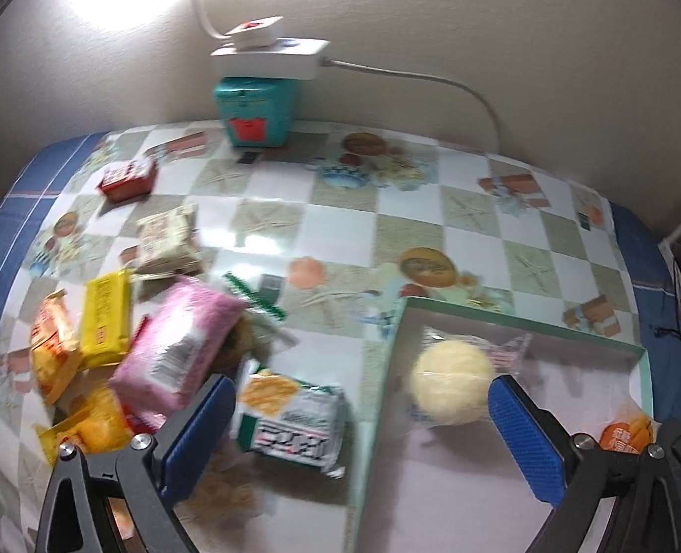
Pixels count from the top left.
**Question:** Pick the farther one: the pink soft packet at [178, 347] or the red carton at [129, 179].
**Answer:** The red carton

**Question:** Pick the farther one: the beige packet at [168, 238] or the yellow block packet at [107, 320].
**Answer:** The beige packet

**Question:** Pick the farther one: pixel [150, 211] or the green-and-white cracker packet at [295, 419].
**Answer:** Pixel [150, 211]

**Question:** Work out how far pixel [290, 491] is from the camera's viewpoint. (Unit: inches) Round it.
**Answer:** 6 in

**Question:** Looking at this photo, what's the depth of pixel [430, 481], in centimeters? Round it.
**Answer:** 16 cm

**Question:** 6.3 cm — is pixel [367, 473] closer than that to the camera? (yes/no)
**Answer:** No

